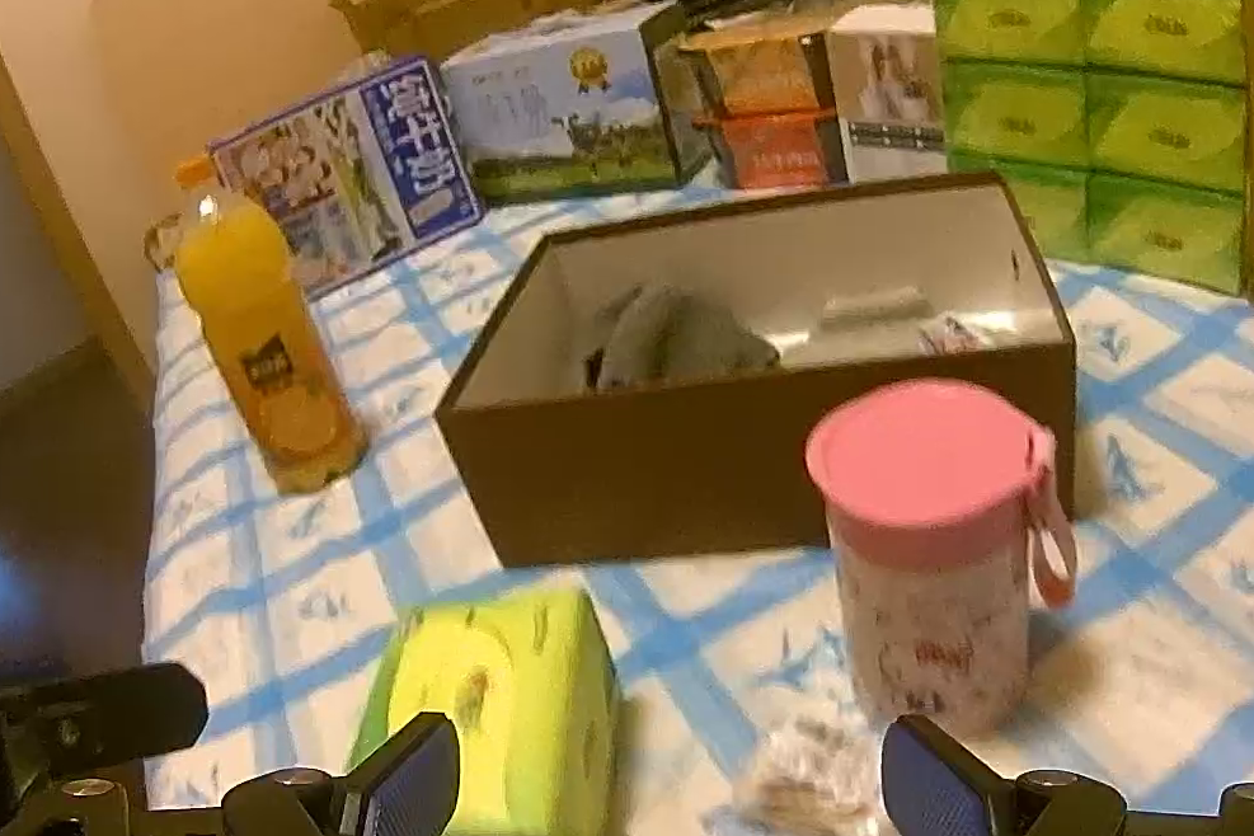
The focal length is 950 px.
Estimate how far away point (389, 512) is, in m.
0.667
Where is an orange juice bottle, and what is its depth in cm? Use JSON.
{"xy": [268, 351], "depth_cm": 65.5}
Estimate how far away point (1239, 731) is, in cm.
36.5
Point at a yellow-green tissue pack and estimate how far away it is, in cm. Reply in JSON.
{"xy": [510, 745], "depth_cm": 36.3}
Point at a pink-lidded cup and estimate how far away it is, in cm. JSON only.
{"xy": [935, 567], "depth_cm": 34.9}
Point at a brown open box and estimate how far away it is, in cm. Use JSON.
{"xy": [751, 452], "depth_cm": 49.3}
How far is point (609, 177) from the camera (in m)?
1.066
